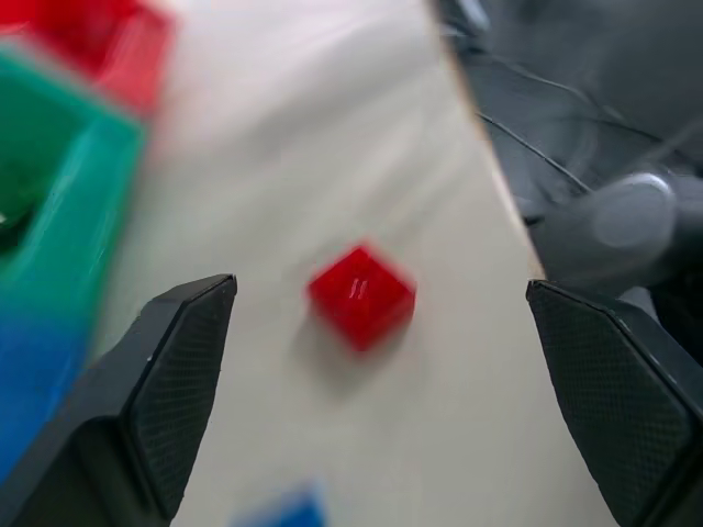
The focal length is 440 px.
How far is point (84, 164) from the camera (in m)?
0.198
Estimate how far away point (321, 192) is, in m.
0.236
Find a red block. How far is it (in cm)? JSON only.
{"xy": [359, 295], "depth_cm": 17.5}
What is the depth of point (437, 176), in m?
0.236
